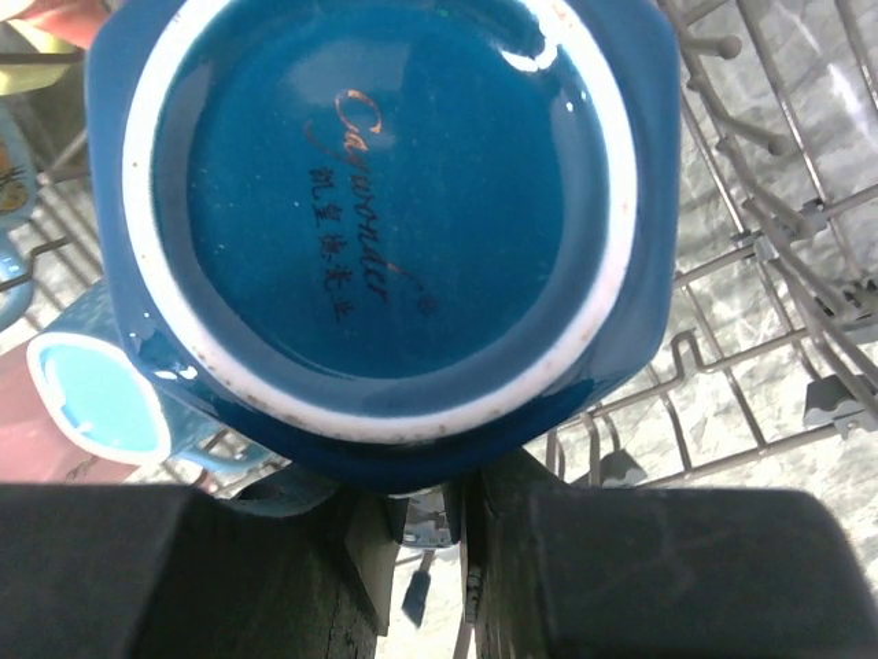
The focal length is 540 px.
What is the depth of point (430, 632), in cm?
41.6
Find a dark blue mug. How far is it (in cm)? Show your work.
Position in the image: (386, 216)
Opposite edges: (103, 245), (672, 245)
Apparent span = 672 - 103 = 569 px
Real span: about 8.3 cm
Depth = focal length * real span / apparent span = 540 * 8.3 / 569 = 7.9 cm
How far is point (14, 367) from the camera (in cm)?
22.5
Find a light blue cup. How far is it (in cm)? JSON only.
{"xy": [104, 405], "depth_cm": 17.2}
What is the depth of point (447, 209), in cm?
7.8
